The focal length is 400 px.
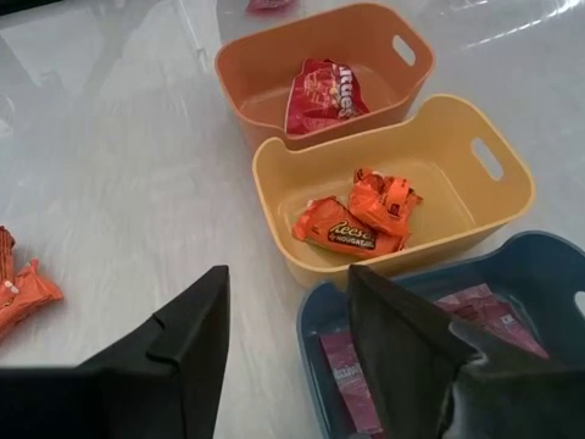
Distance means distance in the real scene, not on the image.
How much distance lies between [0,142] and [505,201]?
16.71 inches

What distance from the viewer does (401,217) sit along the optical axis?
0.815 ft

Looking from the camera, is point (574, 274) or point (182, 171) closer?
point (574, 274)

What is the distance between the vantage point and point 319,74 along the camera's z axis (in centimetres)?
33.7

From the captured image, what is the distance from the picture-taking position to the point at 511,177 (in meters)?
0.25

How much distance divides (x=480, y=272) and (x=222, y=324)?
8.25 inches

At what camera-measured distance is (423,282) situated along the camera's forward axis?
0.24m

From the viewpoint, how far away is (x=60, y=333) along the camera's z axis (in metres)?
0.26

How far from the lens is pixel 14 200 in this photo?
0.32m

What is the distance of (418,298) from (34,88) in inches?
17.77

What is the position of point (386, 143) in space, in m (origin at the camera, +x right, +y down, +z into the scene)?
(0.069, -0.056, 0.301)

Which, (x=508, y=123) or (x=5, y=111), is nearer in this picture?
(x=508, y=123)

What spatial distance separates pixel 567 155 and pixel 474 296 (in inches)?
6.15

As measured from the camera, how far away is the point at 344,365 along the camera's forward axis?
0.24 metres

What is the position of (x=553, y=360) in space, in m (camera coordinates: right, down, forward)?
(0.147, 0.080, 0.237)

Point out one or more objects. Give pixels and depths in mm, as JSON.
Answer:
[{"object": "red candy", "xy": [319, 90], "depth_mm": 333}]

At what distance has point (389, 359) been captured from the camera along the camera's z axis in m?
0.09
